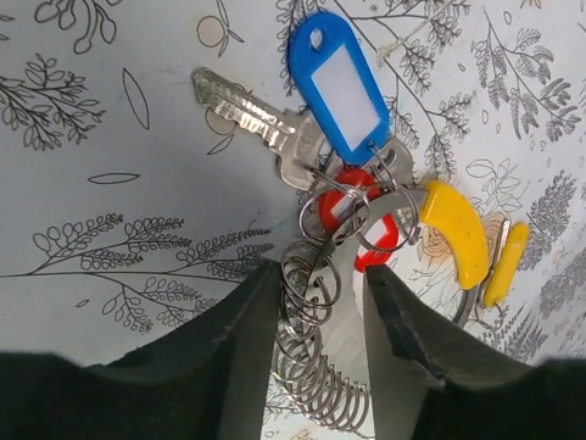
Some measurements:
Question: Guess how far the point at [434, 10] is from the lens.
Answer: Maybe 144 mm.

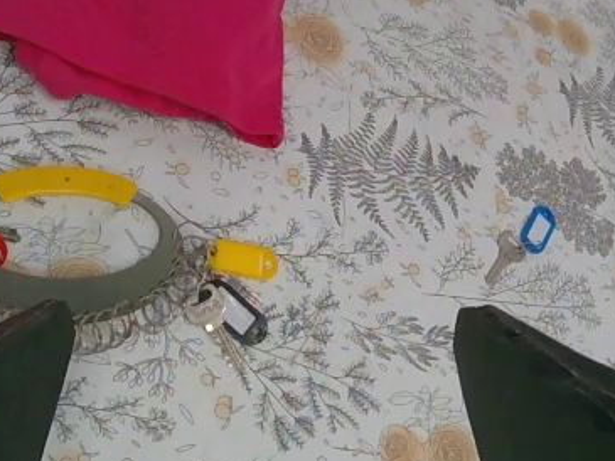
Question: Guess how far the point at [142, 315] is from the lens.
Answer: Maybe 373 mm.

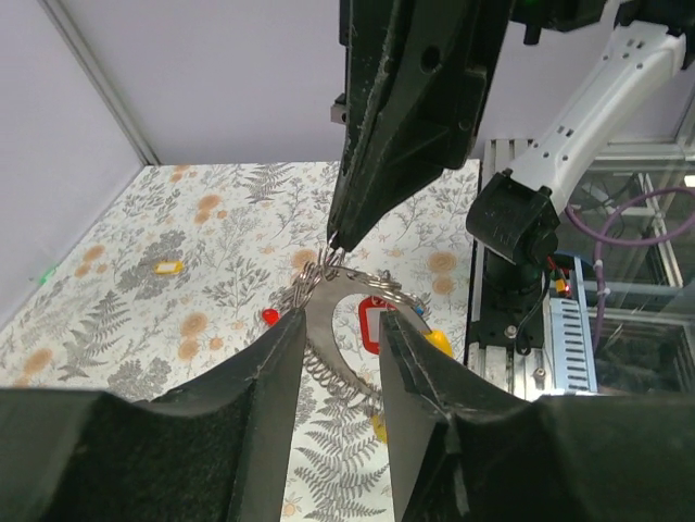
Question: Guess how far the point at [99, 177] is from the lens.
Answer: Maybe 848 mm.

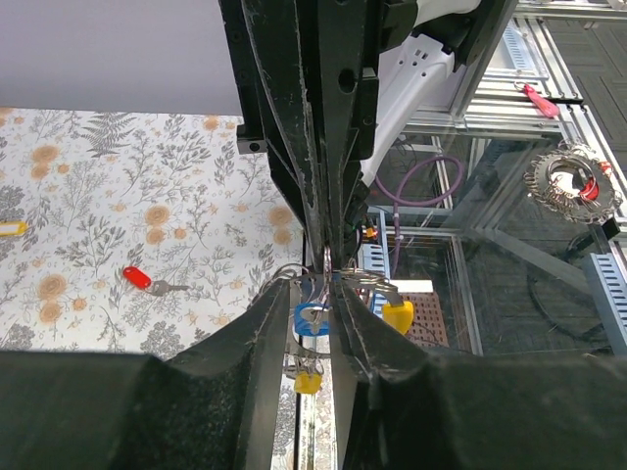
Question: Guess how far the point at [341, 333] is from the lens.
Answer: Maybe 100 mm.

